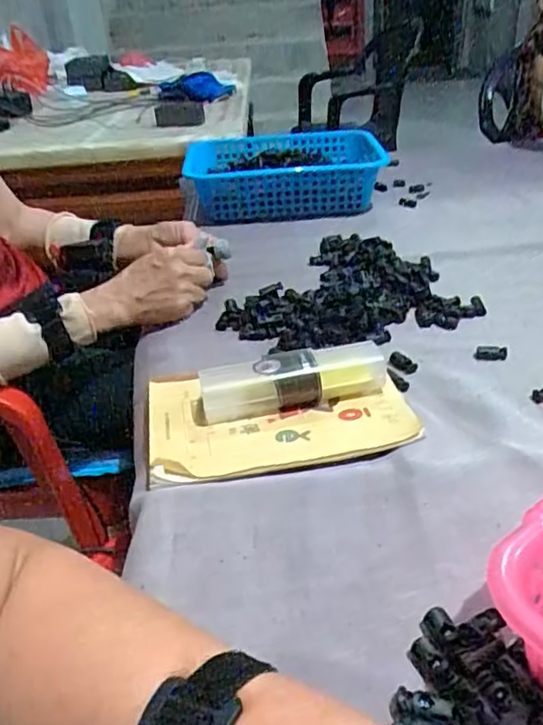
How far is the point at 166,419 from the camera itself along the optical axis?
19.85 inches

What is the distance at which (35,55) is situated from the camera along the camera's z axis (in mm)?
2424

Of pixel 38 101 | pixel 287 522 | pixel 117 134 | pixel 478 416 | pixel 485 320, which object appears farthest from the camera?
pixel 38 101

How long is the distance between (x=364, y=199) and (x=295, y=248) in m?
0.15

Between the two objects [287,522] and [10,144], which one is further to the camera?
[10,144]

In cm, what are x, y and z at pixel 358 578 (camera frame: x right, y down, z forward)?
(5.1, 12.7, 35.3)

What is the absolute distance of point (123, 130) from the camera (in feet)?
6.00

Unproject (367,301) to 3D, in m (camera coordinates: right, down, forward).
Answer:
(0.102, -0.065, 0.642)

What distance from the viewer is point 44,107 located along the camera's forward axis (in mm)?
2145

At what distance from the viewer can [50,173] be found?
1.67 metres

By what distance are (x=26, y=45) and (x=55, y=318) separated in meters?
2.23

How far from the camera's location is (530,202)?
0.86 m

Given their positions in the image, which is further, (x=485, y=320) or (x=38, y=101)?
(x=38, y=101)

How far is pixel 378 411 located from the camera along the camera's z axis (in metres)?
0.49

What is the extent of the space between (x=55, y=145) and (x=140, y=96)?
405 mm

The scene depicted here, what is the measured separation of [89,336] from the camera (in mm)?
633

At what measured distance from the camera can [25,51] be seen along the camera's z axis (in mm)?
2389

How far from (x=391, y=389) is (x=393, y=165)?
0.70m

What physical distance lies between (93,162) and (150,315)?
1.10m

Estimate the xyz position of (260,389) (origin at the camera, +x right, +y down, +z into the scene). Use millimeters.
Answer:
(-9, 22, 495)

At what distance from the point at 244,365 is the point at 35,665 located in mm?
294

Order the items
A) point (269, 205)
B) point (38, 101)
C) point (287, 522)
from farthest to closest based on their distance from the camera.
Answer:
1. point (38, 101)
2. point (269, 205)
3. point (287, 522)

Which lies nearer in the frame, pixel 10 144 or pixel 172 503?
pixel 172 503
